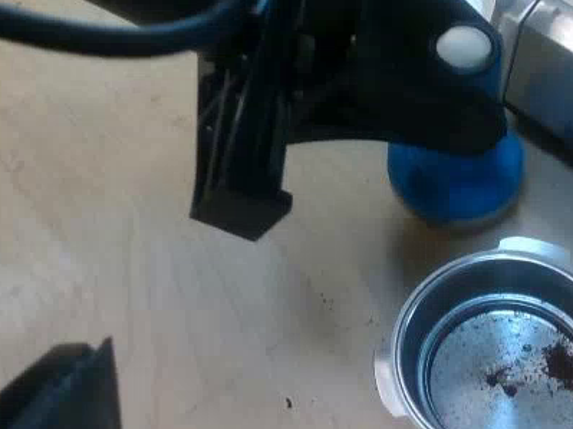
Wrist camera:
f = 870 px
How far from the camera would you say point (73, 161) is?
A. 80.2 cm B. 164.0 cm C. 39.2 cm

C

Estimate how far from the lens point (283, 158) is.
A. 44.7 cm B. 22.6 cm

B

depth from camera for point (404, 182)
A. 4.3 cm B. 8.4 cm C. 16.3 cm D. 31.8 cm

D

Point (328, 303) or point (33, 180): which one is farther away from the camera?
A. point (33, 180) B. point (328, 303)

A

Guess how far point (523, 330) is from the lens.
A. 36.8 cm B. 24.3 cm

B

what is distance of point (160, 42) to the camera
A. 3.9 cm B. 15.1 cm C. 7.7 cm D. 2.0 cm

B

